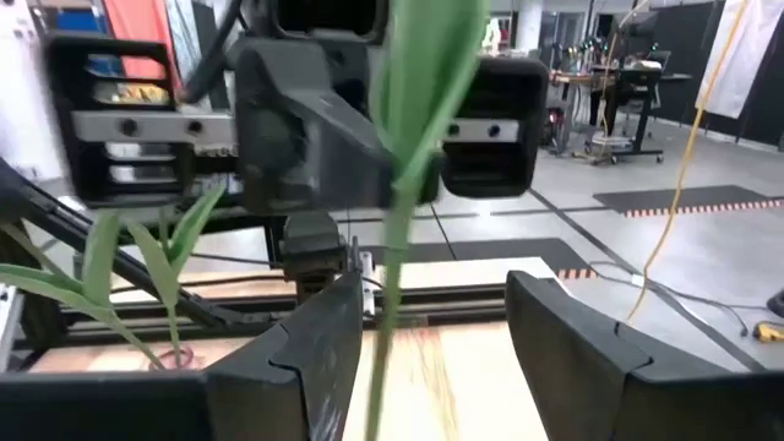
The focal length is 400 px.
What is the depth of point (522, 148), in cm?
18.3
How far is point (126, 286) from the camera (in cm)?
64.6
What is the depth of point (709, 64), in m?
5.252
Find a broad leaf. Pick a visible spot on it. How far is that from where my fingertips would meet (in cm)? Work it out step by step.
Where the fingertips would meet: pixel (436, 291), depth ~ 10.9 cm
Broad leaf: pixel (194, 219), depth ~ 29.8 cm
Forward = object depth - fingertip depth = 29.8 - 10.9 = 18.9 cm
Right of the fingertips ~ -16.4 cm
Down from the fingertips ~ -2.2 cm
Straight-line distance = sqrt(forward**2 + right**2 + down**2) = sqrt(18.9**2 + (-16.4)**2 + (-2.2)**2) = 25.1 cm
